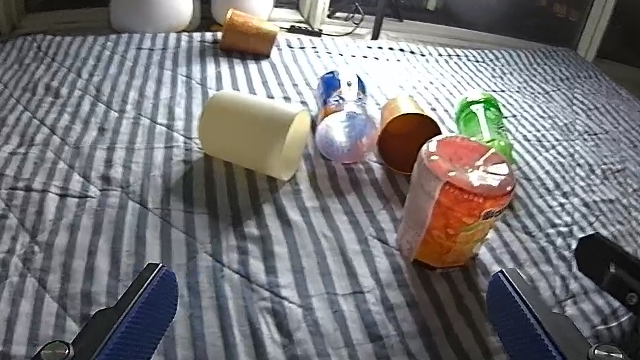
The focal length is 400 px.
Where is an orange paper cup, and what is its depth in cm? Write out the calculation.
Position in the image: (408, 127)
Opposite edges: (382, 158), (421, 107)
Apparent size = sqrt((421 - 382)**2 + (158 - 107)**2) = 64 px
Actual size ~ 7.1 cm
Distance from the camera = focal length * actual size / apparent size = 400 * 7.1 / 64 = 44.4 cm
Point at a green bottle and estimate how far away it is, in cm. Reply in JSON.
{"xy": [480, 115], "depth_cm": 47.7}
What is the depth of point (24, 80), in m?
0.466
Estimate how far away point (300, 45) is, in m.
0.699
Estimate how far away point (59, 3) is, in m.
0.685
